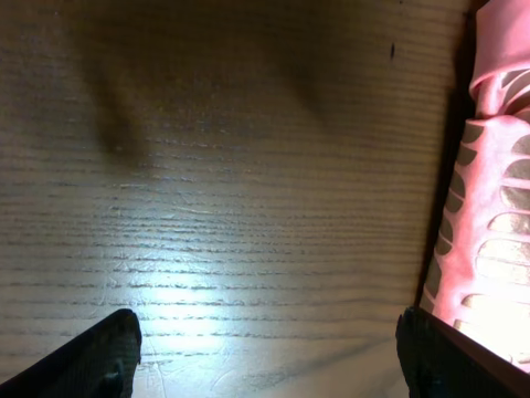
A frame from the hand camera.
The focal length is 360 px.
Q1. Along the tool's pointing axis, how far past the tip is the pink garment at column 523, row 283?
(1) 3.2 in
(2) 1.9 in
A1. 1

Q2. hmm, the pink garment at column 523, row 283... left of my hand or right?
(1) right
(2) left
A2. 1

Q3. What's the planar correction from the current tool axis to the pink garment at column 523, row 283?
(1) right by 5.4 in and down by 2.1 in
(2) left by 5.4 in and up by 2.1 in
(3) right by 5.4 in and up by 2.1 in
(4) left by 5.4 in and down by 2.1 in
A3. 1

